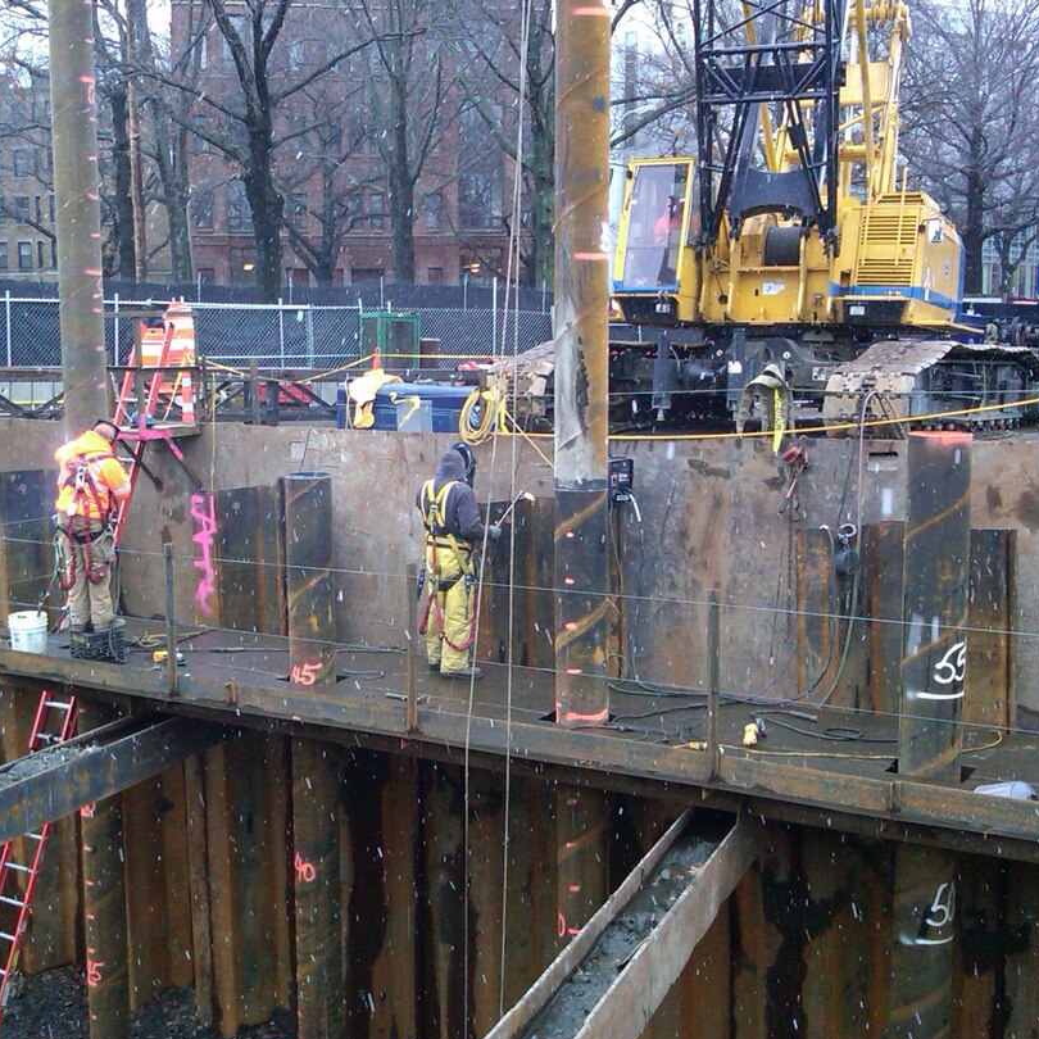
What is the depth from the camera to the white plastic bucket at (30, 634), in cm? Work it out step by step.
Edges: (27, 610), (27, 652)
Physical span across the line of sight ≈ 31.1 cm
Span in the image = 652 − 610 = 42 px
Focal length ≈ 1300 px
Distance = focal length × physical span ÷ span in the image = 1300 × 31.1 ÷ 42 = 962.6 cm
